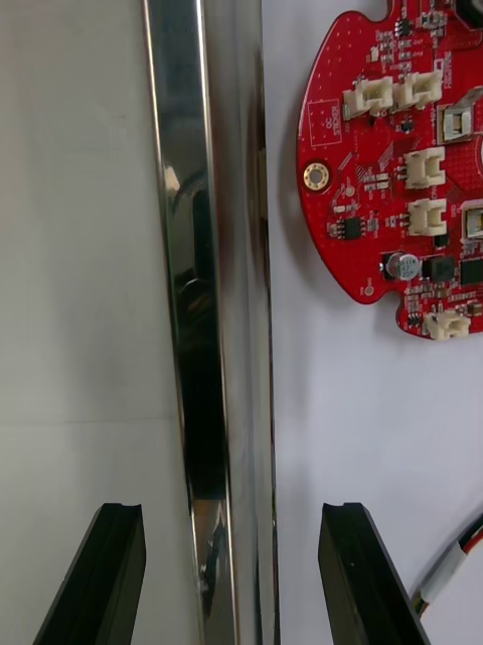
1. Compared to the spot at 60,127, how much farther from the lens is the spot at 126,462?
2.8 cm.
2. Which of these two is further from the camera: the spot at 446,109, the spot at 440,434?
The spot at 440,434.
3. How far off is the spot at 289,370 from whoever took this picture?
11.9 cm.
4. How much distance separates the camera from the spot at 174,423?
12.9 cm.
5. Depth reading at the spot at 99,294?
11.9 cm.
6. Measure the spot at 126,462 to the spot at 174,423, straight line.
2.3 cm.
